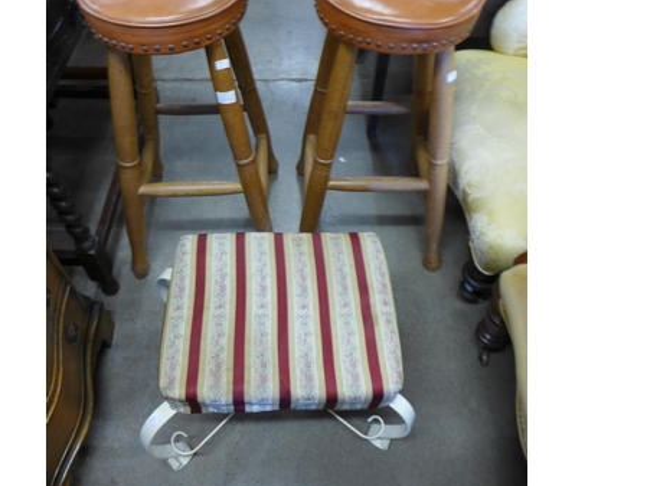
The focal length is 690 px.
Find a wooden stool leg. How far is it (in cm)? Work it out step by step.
Position in the image: (127, 156)
Opposite edges: (115, 52), (141, 277)
Size in pixels = √((141 − 115)² + (277 − 52)²) = 226 px
Real size ≈ 49.5 cm
Depth = focal length × real size / size in pixels = 690 × 49.5 / 226 = 151.1 cm
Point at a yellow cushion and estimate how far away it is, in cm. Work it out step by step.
Position in the image: (490, 155)
Opposite edges: (487, 51), (496, 270)
Size in pixels = √((496 − 487)² + (270 − 51)²) = 219 px
Real size ≈ 50.3 cm
Depth = focal length × real size / size in pixels = 690 × 50.3 / 219 = 158.5 cm
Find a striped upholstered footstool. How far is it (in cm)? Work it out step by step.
Position in the image: (277, 333)
Opposite edges: (162, 345), (395, 319)
Size in pixels = √((395 − 162)² + (345 − 319)²) = 234 px
Real size ≈ 44.9 cm
Depth = focal length × real size / size in pixels = 690 × 44.9 / 234 = 132.4 cm
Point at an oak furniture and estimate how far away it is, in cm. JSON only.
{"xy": [64, 35], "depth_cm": 141.9}
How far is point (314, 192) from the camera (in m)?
1.595
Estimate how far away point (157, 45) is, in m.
1.301
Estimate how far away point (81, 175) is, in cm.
203.3
